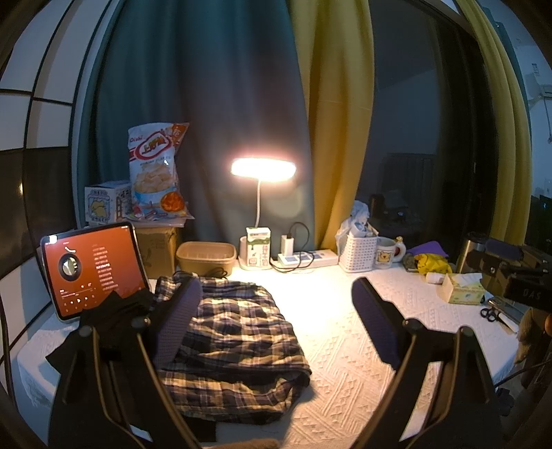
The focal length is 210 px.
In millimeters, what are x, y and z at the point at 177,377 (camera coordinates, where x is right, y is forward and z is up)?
(-133, 210, -209)

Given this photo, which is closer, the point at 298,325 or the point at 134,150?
the point at 298,325

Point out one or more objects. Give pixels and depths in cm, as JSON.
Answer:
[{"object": "cardboard box", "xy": [155, 249], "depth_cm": 46.7}, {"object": "mug", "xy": [388, 254], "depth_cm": 60.9}, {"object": "brown container", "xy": [207, 256], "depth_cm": 54.7}, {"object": "snack bag", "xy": [155, 173], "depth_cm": 50.7}, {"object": "white textured table cover", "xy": [345, 363], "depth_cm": 29.4}, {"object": "desk lamp", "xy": [262, 169], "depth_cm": 49.2}]

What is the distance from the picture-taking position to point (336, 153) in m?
0.574

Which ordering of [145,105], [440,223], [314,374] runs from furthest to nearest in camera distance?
[440,223], [145,105], [314,374]

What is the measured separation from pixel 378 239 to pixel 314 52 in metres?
0.648

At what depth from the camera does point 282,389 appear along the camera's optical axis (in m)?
0.230

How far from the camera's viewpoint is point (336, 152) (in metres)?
0.574

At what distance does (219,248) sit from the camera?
59.6cm

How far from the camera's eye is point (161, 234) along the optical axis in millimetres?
463

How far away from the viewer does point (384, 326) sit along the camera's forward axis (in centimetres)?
7.3

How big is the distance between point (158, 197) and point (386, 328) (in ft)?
1.900

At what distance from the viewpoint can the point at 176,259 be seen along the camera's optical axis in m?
0.536

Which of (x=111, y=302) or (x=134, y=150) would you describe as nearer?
(x=111, y=302)

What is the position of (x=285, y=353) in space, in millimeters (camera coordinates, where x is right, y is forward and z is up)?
(17, 280, -196)

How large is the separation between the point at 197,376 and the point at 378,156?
102.8cm

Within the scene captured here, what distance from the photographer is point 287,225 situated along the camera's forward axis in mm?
644

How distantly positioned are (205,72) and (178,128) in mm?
192
